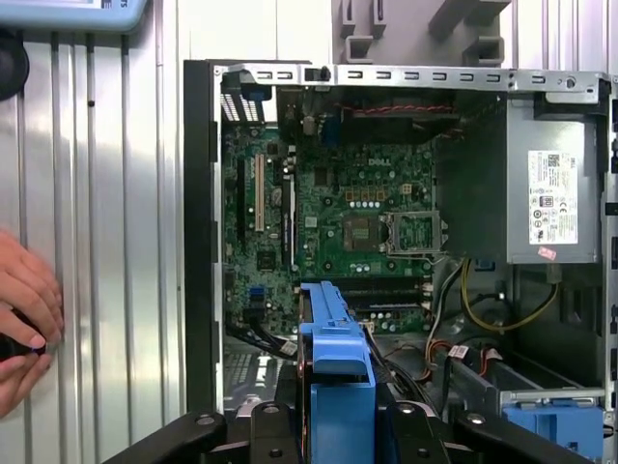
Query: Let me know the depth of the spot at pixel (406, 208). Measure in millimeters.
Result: 451 mm.
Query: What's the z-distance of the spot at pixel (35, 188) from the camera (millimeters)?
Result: 446 mm.
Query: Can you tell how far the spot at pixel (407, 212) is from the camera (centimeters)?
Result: 44.7 cm.
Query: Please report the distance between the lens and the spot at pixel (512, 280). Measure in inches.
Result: 18.5 in.
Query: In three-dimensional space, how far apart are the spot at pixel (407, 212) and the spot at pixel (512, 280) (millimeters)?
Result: 161 mm.
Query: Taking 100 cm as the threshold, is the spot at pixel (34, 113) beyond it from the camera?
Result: No.
